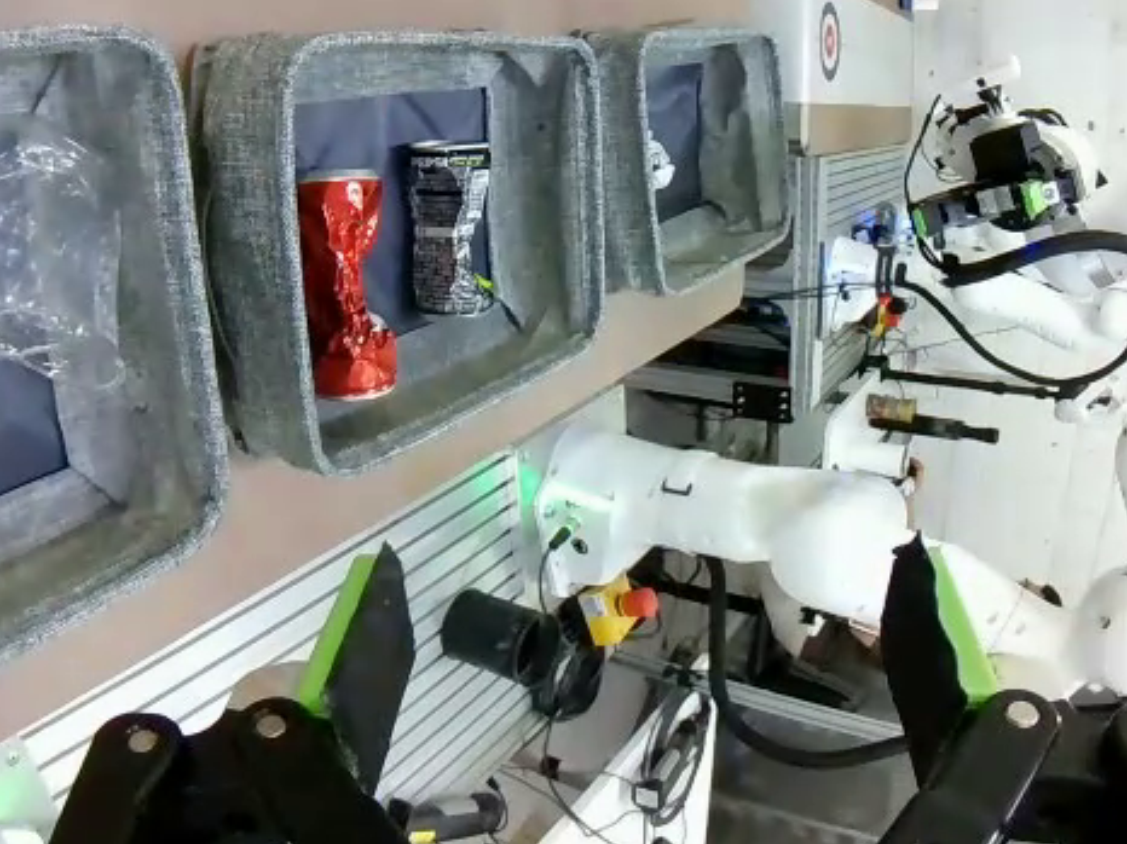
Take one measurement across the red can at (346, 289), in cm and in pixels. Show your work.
True size: about 12.2 cm
Edges: (336, 174), (357, 397)
Size in pixels = sqrt((357 - 336)^2 + (397 - 174)^2) = 224 px
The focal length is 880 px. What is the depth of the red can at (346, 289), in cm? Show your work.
Depth = focal length * true size / size in pixels = 880 * 12.2 / 224 = 47.9 cm
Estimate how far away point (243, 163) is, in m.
0.378
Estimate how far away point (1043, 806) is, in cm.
9.0
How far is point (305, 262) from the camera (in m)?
0.460
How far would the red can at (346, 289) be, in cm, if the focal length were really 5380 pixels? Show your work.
Depth = focal length * true size / size in pixels = 5380 * 12.2 / 224 = 293.0 cm
